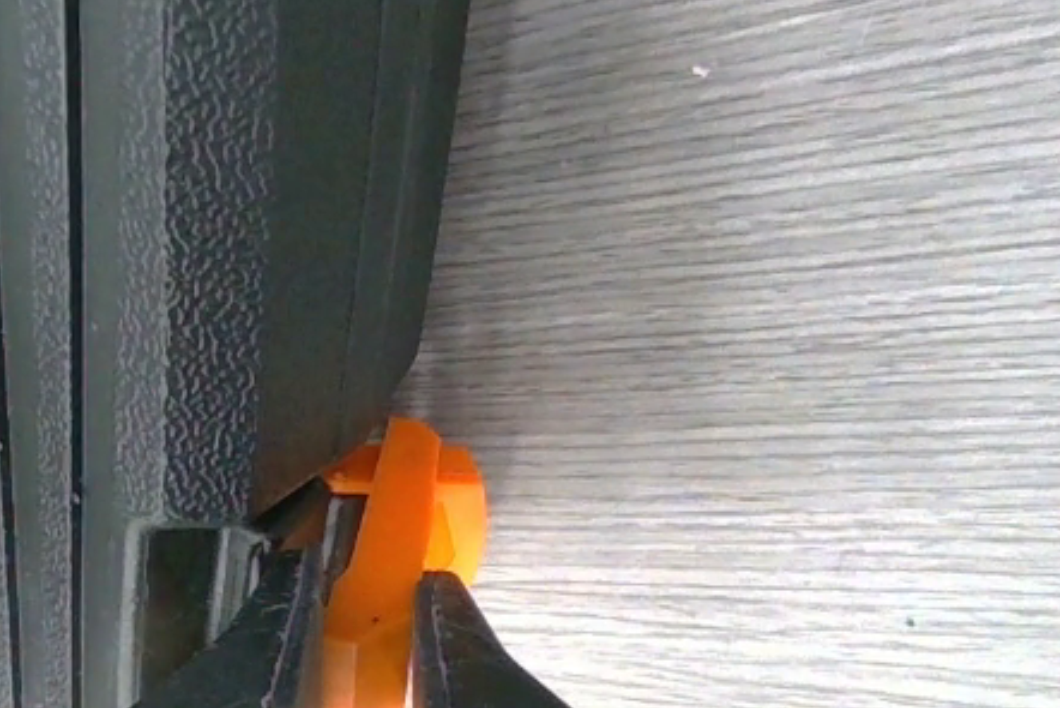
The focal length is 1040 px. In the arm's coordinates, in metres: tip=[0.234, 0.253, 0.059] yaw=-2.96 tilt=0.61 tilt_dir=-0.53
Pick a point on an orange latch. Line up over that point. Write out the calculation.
Orange latch: pixel (420, 536)
Going straight down, the gripper lands at: (486, 464)
Gap right in the picture ≈ 0.008 m (as if seen from straight overhead; perspective puts the point's pixel left of the landing spot)
Gap up in the picture ≈ 0.011 m (as if seen from straight overhead; perspective puts the point's pixel below the landing spot)
Picture right, in the arm's axes = (cos(yaw), sin(yaw)) = (cos(-2.96), sin(-2.96)) = (-0.984, -0.181)
Picture up, in the arm's axes = (-sin(yaw), cos(yaw)) = (0.181, -0.984)
Move = gap right · picture right + gap up · picture up = 0.008 · (-0.984, -0.181) + 0.011 · (0.181, -0.984) = (-0.006, -0.012) m
Goal = tip + move = (0.234, 0.253) + (-0.006, -0.012) = (0.228, 0.241) m
Length of the move = √((-0.006)² + (-0.012)²) = 0.013 m
Lined up already (within 0.02 m)? 0.013 < 0.02, so yes
